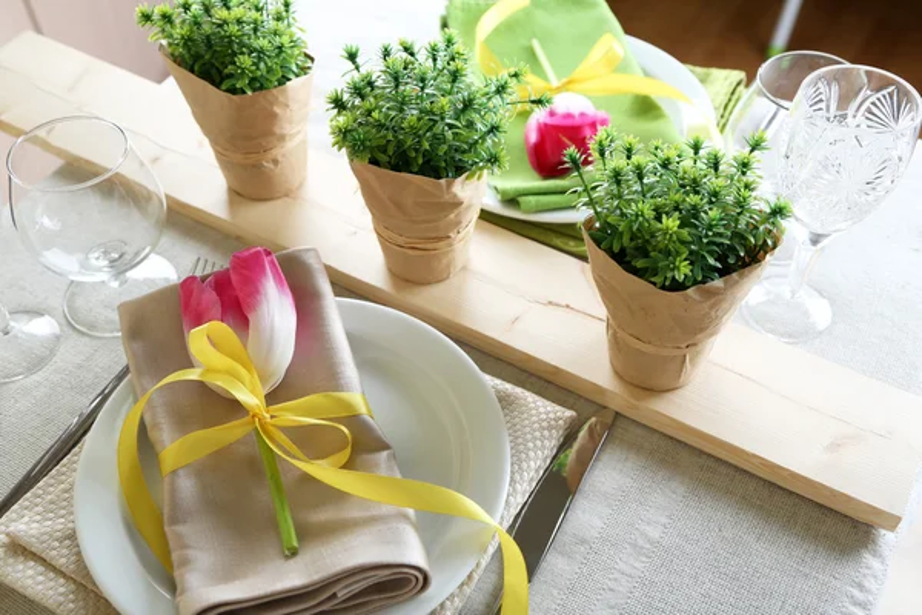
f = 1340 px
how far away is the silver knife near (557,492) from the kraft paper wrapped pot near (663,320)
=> Roughly 11.8cm.
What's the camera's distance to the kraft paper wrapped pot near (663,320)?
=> 75.0cm from the camera.
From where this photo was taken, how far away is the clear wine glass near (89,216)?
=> The camera is 81.4cm from the clear wine glass near (89,216).
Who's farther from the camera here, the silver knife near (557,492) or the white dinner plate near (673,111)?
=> Probably the white dinner plate.
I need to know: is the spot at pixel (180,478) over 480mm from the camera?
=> yes
